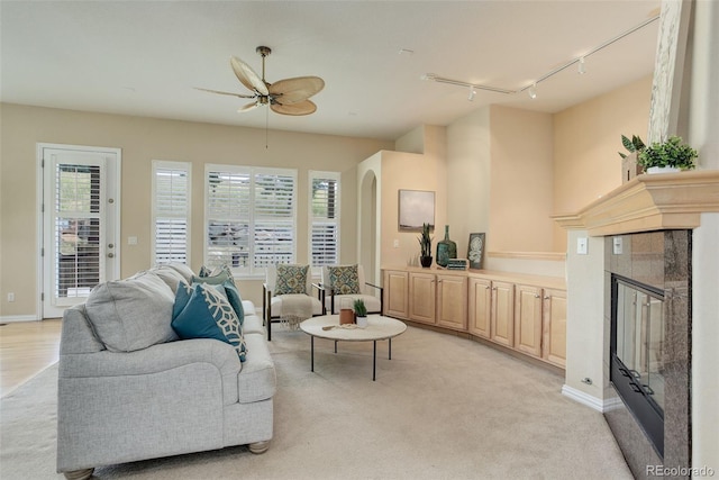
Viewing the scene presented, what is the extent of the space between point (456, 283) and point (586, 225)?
87.0 inches

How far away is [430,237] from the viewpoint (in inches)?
233

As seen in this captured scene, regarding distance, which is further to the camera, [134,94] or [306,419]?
[134,94]

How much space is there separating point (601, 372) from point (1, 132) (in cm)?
731

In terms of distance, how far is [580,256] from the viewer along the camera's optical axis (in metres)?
2.84

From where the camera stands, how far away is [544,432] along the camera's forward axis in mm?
2350

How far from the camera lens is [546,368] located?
3.53 metres

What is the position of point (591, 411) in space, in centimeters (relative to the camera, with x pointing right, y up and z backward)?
(163, -120, -265)

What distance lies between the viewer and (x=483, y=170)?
5.18 meters

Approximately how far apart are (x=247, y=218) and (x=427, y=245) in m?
2.87

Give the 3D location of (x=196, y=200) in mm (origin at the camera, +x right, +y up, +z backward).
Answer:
(-2507, 603, -5793)

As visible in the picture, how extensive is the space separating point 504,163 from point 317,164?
117 inches

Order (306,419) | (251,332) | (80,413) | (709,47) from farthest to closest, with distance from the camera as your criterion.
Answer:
(251,332) → (306,419) → (80,413) → (709,47)

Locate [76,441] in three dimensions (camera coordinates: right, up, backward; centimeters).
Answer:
(-135, -96, -181)

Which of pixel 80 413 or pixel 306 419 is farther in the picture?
pixel 306 419

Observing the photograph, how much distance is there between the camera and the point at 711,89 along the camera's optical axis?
141cm

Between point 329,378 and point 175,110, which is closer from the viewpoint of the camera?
point 329,378

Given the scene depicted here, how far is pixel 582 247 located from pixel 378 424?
1.94 metres

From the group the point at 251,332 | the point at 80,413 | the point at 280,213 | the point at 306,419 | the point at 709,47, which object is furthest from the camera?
the point at 280,213

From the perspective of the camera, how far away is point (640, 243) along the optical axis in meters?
1.87

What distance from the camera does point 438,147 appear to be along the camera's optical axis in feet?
19.5

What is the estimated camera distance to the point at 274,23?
3.10 metres

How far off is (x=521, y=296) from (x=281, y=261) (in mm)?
3828
